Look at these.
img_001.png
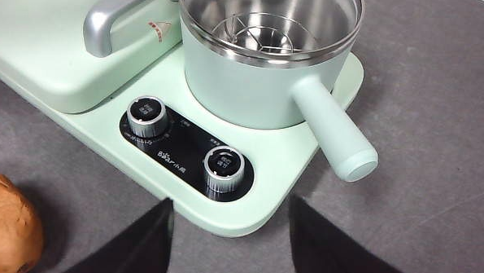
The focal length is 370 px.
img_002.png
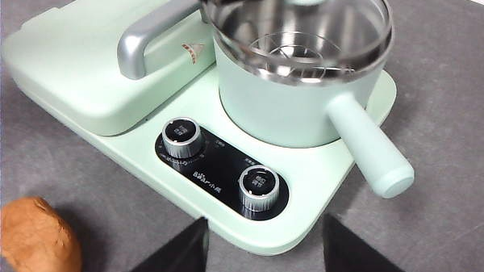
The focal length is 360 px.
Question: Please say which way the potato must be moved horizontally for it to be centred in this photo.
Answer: right

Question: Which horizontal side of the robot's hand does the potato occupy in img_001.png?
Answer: left

